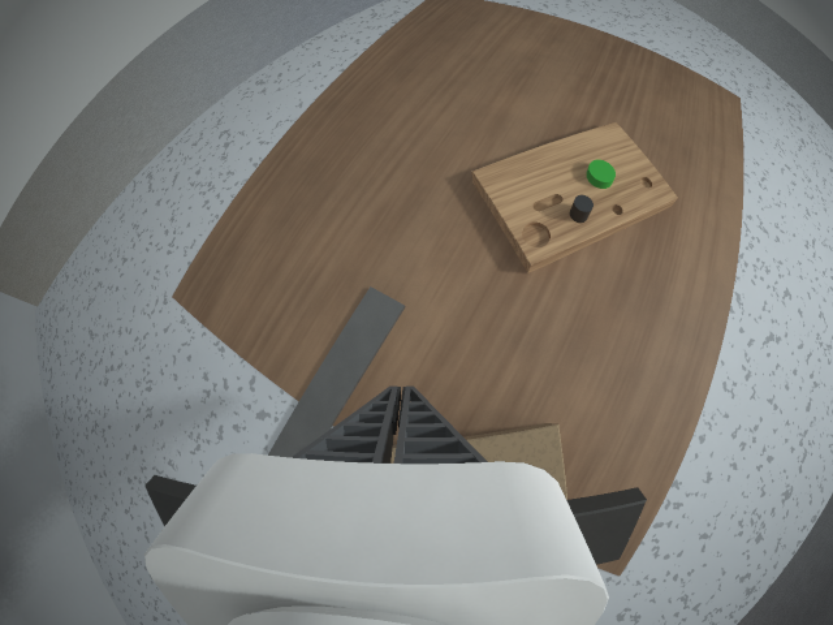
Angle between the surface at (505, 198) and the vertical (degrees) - 90°
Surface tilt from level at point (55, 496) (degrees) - 90°
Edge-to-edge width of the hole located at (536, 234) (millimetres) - 20 millimeters
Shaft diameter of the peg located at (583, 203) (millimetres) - 14 millimeters
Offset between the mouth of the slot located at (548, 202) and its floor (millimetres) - 5 millimeters
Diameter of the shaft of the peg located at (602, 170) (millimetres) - 22 millimeters
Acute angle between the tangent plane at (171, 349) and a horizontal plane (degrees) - 0°
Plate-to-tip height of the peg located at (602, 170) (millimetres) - 9 millimeters
